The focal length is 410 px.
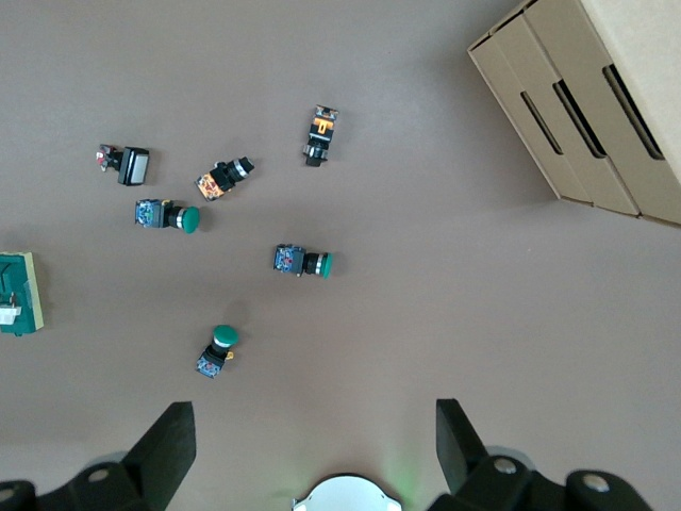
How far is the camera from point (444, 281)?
612 mm

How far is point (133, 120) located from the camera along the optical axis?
21.83 inches

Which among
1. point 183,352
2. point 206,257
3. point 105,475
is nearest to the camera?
point 105,475

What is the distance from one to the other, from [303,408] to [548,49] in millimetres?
585

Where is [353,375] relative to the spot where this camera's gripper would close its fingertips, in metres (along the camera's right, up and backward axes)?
(0.028, -0.128, -0.490)

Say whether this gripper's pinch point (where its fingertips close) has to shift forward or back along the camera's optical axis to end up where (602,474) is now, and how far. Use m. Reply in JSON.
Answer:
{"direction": "back", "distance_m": 0.067}

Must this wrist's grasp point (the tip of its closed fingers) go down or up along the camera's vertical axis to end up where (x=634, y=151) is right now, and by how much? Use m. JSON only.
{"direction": "up", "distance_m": 0.151}

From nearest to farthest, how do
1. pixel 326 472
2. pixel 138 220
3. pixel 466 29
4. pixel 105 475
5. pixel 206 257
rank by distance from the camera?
pixel 105 475, pixel 466 29, pixel 138 220, pixel 206 257, pixel 326 472

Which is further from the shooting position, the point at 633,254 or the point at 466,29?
the point at 633,254

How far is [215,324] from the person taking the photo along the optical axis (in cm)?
63.3

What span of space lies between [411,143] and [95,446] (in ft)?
2.342

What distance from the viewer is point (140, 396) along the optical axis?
26.25 inches

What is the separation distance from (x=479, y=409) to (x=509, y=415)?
5.2 cm

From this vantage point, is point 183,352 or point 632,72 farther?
point 183,352

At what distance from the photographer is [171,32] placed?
52.5cm

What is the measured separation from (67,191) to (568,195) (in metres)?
0.692

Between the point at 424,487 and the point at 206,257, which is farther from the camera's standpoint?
the point at 424,487

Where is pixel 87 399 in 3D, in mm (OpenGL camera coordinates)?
(-419, -234, -670)

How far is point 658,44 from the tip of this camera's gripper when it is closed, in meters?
0.350

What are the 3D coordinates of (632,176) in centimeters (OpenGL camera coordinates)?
(27.0, 7.6, -38.1)

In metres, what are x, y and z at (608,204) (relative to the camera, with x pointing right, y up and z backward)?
(0.296, 0.058, -0.455)

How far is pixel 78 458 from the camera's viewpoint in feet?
2.296

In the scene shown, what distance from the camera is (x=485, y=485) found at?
0.096 m

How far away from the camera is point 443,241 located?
595mm

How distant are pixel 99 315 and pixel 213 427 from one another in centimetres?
25.6

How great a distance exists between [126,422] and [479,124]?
720 mm

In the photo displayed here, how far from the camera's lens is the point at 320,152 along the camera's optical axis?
540 mm
